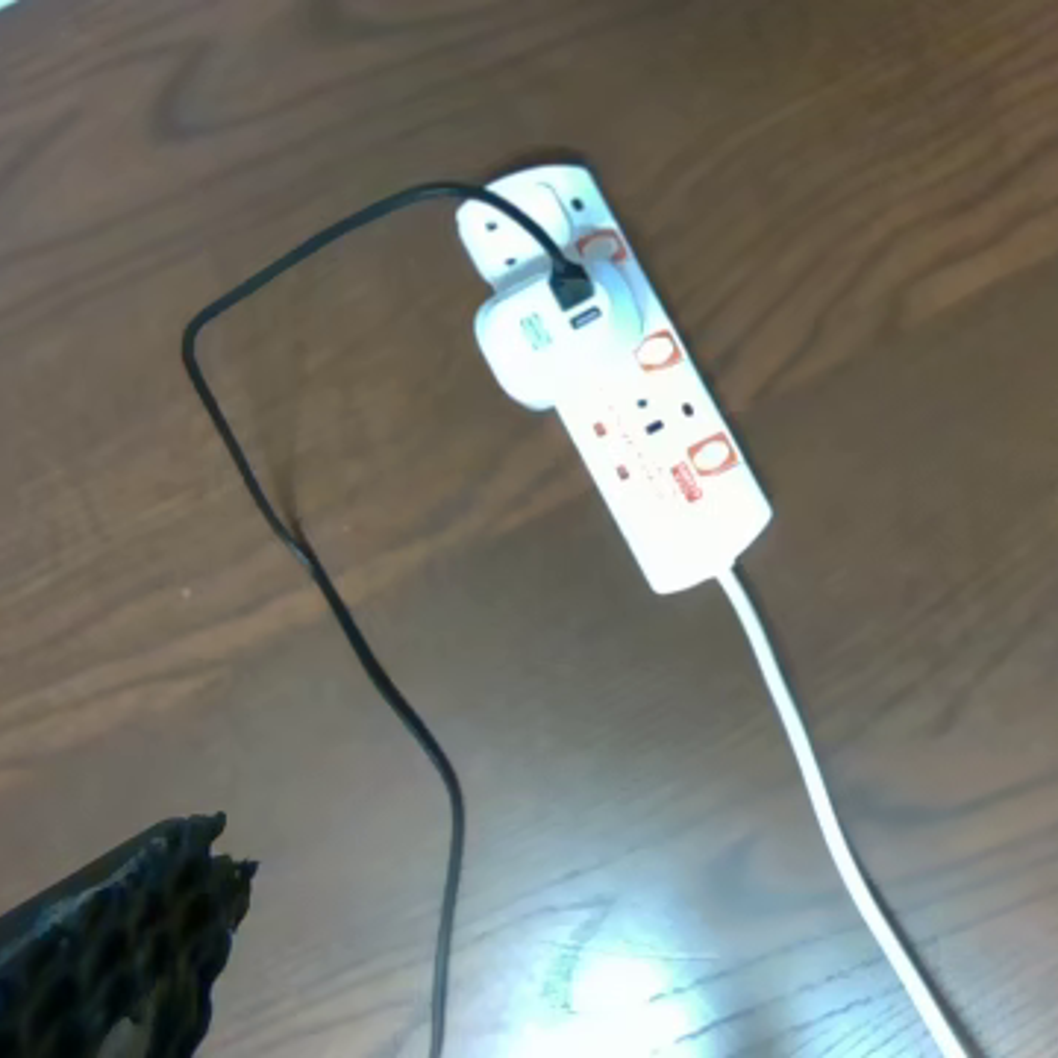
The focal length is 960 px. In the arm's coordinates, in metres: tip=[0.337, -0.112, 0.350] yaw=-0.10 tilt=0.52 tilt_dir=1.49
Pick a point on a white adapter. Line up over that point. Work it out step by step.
White adapter: pixel (592, 357)
Going straight down, the gripper lands at: (676, 669)
Offset right in the picture: about -0.036 m
Offset up in the picture: about 0.135 m
Picture right, in the arm's axes = (cos(yaw), sin(yaw)) = (cos(-0.10), sin(-0.10)) = (0.995, -0.100)
Picture up, in the arm's axes = (-sin(yaw), cos(yaw)) = (0.100, 0.995)
Move = offset right * picture right + offset up * picture up = -0.036 * (0.995, -0.100) + 0.135 * (0.100, 0.995) = (-0.022, 0.138) m
Goal = tip + move = (0.337, -0.112) + (-0.022, 0.138) = (0.315, 0.026) m
Distance to move = sqrt((-0.022)^2 + 0.138^2) = 0.140 m
Lined up before moving (within 0.02 m)? 0.140 >= 0.02, so no
